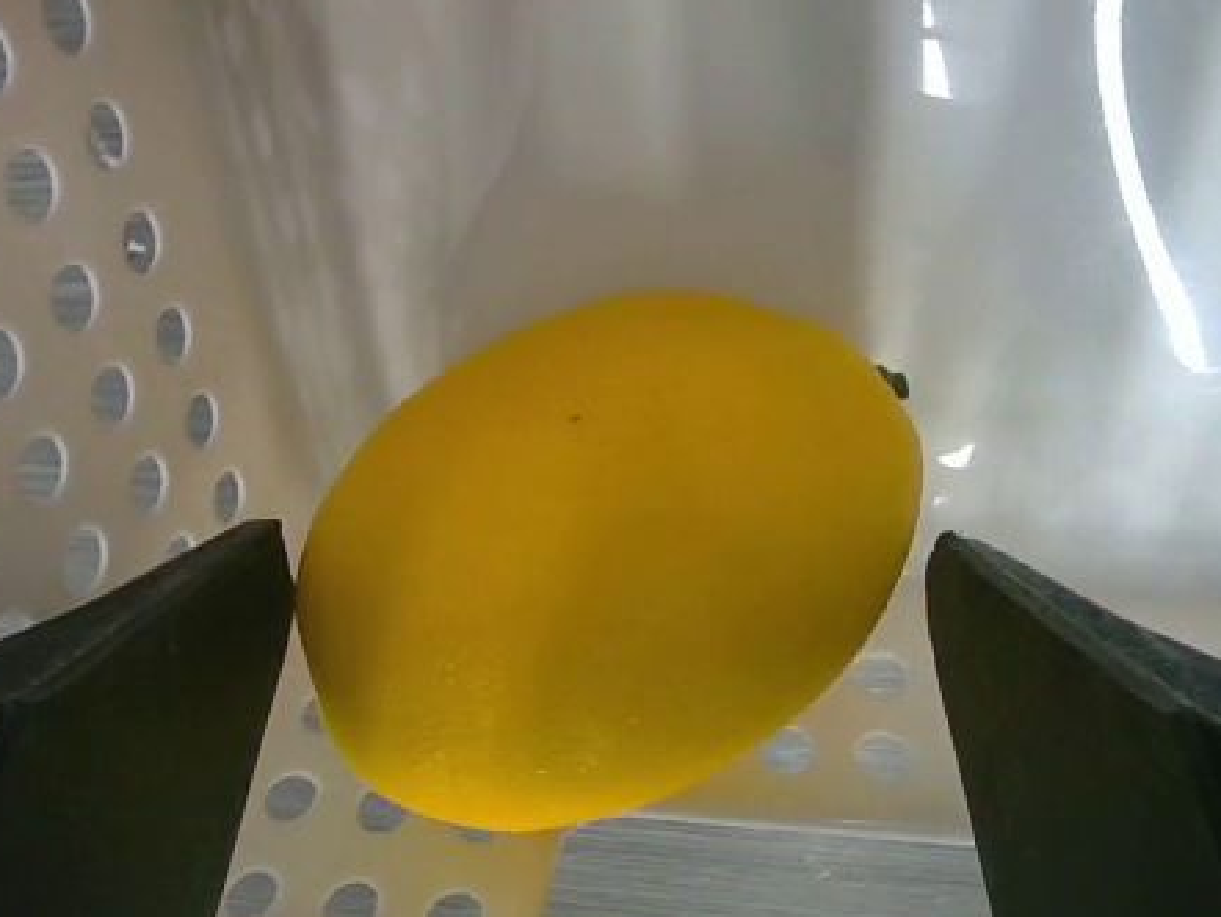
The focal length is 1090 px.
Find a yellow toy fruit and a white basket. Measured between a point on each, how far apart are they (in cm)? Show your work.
Yellow toy fruit: pixel (606, 556), depth ≈ 12.4 cm
White basket: pixel (857, 53), depth ≈ 13.9 cm
Offset across the image ≈ 7.1 cm
Depth offset = 13.9 − 12.4 = 1.5 cm
Distance = √(offset across the image² + depth offset²) = √(7.1² + 1.5²) = 7.3 cm
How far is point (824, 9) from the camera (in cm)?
13.6
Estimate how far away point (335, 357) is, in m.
0.180
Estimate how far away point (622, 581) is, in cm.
12.3
